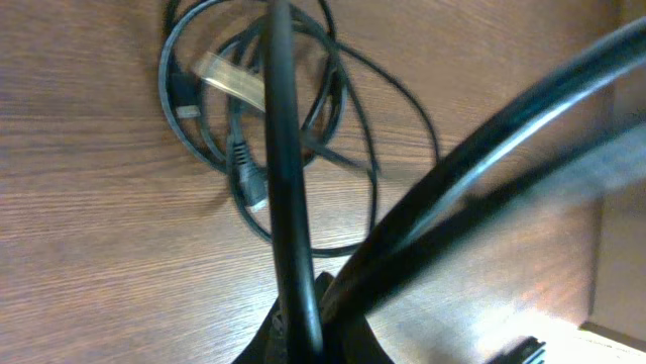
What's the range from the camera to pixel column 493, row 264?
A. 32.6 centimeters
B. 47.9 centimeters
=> B
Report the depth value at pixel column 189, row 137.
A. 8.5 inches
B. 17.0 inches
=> A
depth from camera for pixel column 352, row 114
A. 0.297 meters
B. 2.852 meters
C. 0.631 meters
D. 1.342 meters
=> A
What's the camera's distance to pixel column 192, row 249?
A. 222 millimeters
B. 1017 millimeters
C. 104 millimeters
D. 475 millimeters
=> A
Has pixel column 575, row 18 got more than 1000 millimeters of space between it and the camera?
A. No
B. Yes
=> A
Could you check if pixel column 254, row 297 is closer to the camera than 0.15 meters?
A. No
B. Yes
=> A
